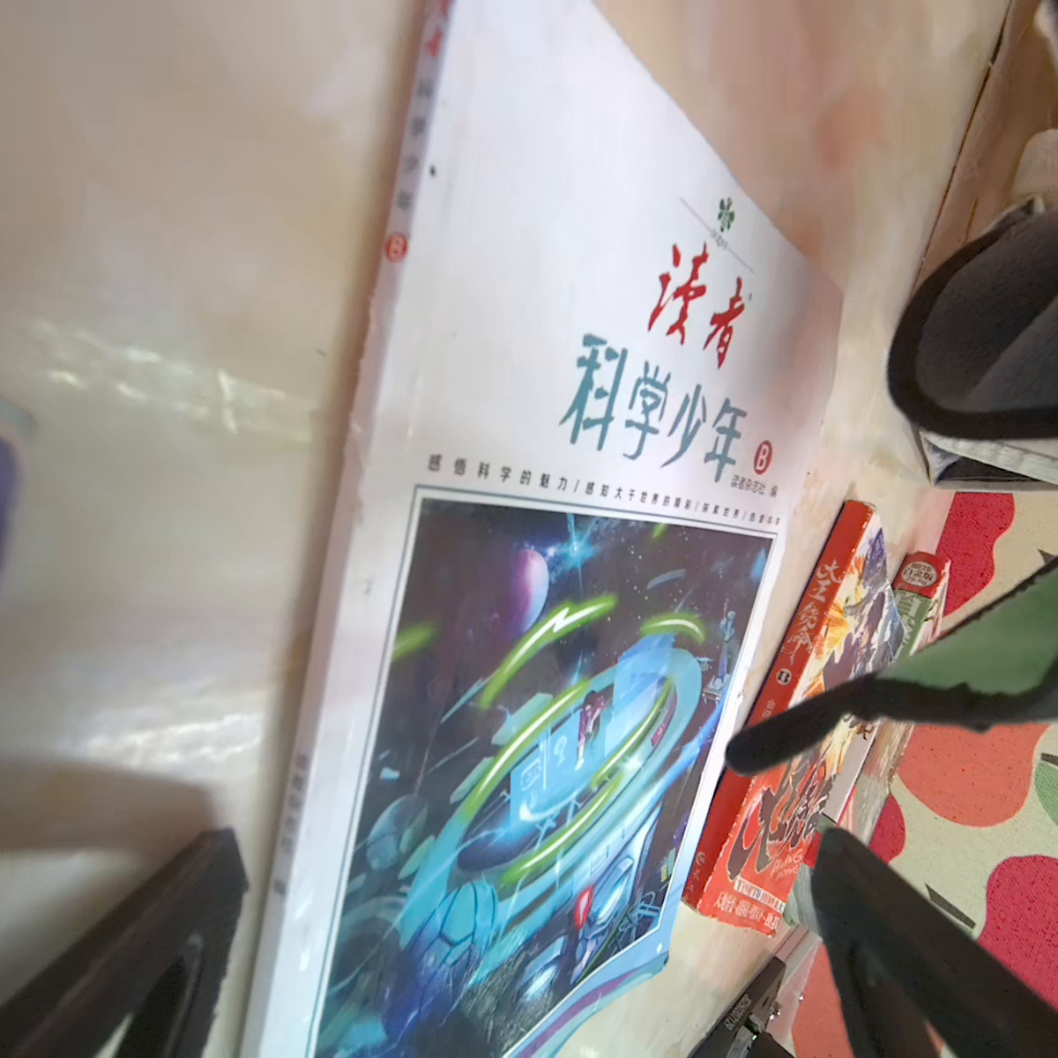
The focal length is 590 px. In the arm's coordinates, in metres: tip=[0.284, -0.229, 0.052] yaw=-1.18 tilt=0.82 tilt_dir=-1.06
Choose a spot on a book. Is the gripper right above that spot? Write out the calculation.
Book: pixel (605, 324)
Where the gripper would land: (394, 738)
Gap right in the picture ≈ 0.060 m
Gap up in the picture ≈ 0.070 m
Picture right, in the arm's axes = (cos(yaw), sin(yaw)) = (cos(-1.18), sin(-1.18)) = (0.381, -0.925)
Picture up, in the arm's axes = (-sin(yaw), cos(yaw)) = (0.925, 0.381)
Move = gap right × picture right + gap up × picture up = 0.060 × (0.381, -0.925) + 0.070 × (0.925, 0.381) = (0.088, -0.029) m
Target = tip + move = (0.284, -0.229) + (0.088, -0.029) = (0.372, -0.258) m
Distance to move = √(0.088² + (-0.029)²) = 0.093 m
Lined up (within 0.02 m)? 0.093 ≥ 0.02, so no
